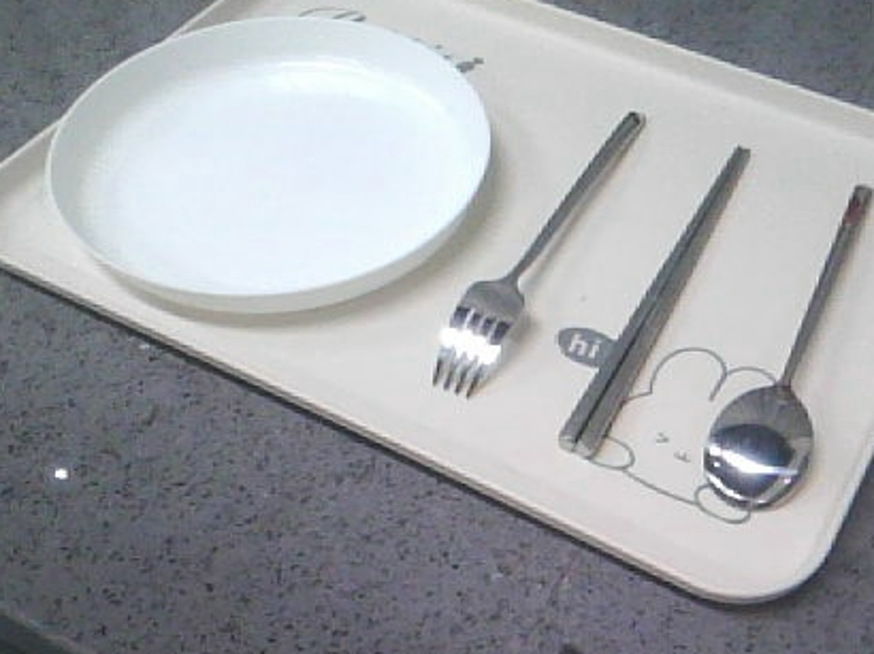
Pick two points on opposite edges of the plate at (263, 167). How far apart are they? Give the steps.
Actual size ≈ 18.3 cm
Edges: (47, 165), (487, 165)
Size in pixels = 487 - 47 = 440 px
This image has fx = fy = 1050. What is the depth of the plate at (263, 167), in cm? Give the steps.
Depth = focal length × actual size / size in pixels = 1050 × 18.3 / 440 = 43.7 cm
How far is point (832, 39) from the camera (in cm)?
53.7
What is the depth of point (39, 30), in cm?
52.7
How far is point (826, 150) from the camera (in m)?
0.484
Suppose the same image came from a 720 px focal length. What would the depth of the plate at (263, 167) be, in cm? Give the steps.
Depth = focal length × actual size / size in pixels = 720 × 18.3 / 440 = 29.9 cm
